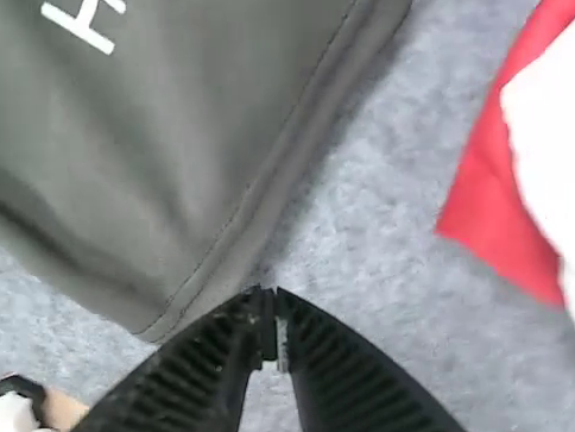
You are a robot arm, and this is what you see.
Operator: Would you say the red shirt located at (509, 179) lies more than 13 centimeters from where the camera is?
A) Yes
B) No
Robot: A
Operator: What's the camera's distance to pixel (14, 113)?
A) 11.6 centimeters
B) 18.8 centimeters
Robot: B
Operator: Tell me the distance between pixel (42, 133) and the red shirt located at (509, 179).
A) 15.4 centimeters
B) 10.0 centimeters
C) 6.5 centimeters
Robot: A
Operator: Which has more distance from the camera: pixel (93, 319) or pixel (111, 102)?
A) pixel (93, 319)
B) pixel (111, 102)
Robot: A
Operator: Pixel (201, 256) farther than pixel (152, 0) by?
A) 3.9 centimeters
B) 7.6 centimeters
C) 1.0 centimeters
D) 2.0 centimeters
Robot: A
Operator: I want to know how far pixel (42, 133) is from the camera.
A) 19.0 centimeters
B) 9.1 centimeters
C) 4.4 centimeters
D) 39.8 centimeters
Robot: A
